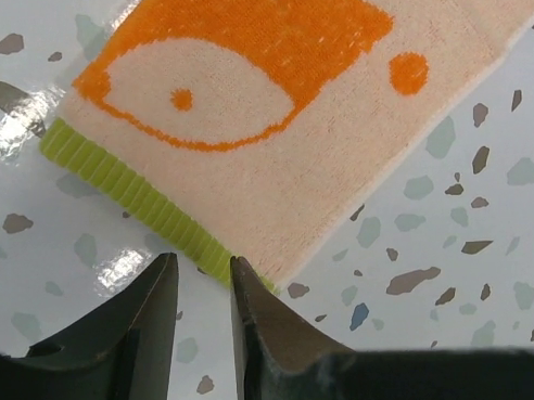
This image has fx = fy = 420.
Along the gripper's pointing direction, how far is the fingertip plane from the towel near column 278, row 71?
About 2.6 inches.
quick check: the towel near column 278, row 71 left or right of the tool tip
Right.
